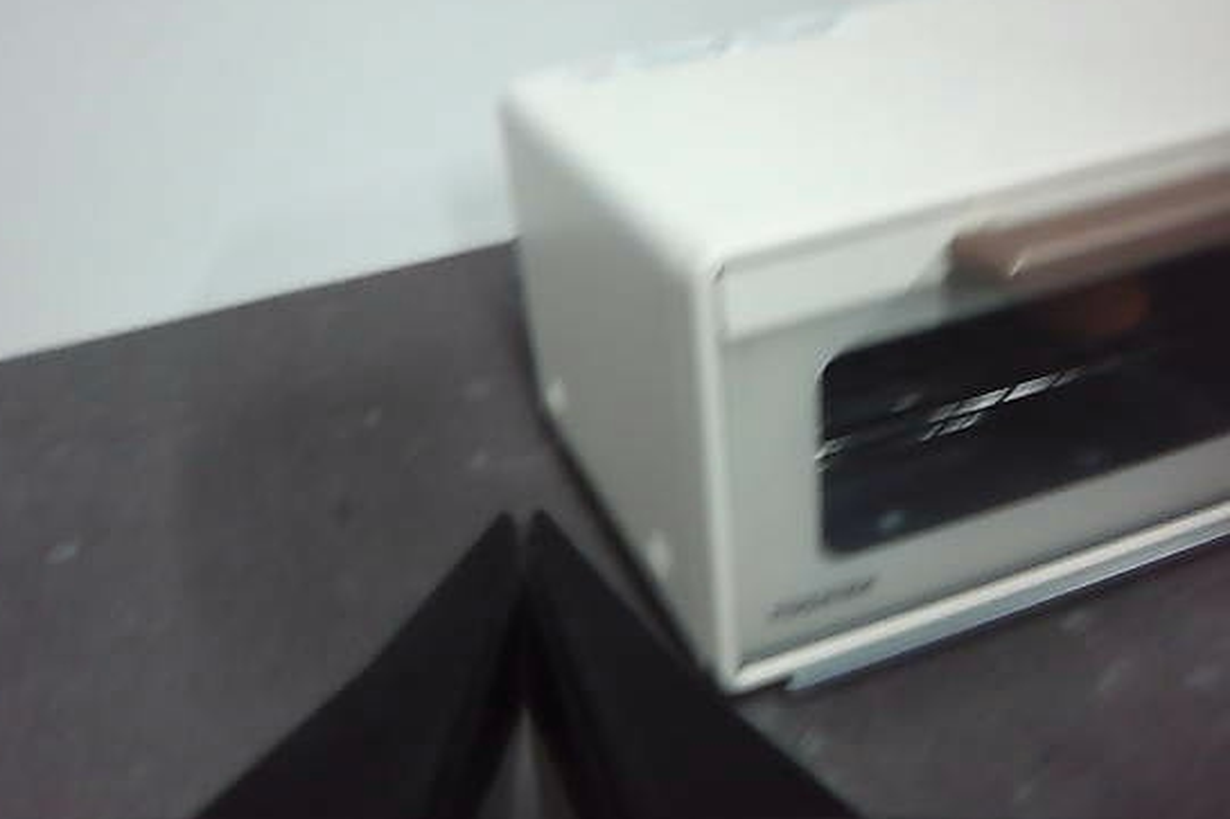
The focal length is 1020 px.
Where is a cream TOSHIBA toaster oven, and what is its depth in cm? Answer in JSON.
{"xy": [644, 294], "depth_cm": 32.2}
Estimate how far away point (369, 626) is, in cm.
45.4
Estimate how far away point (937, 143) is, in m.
0.33
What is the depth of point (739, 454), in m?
0.32
